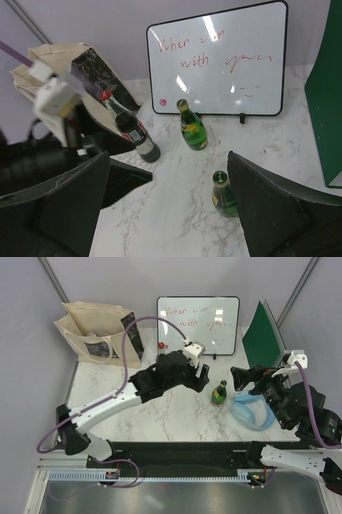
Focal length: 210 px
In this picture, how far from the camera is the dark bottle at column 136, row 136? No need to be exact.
552 mm.
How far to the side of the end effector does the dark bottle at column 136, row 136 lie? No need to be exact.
Left by 84 mm.
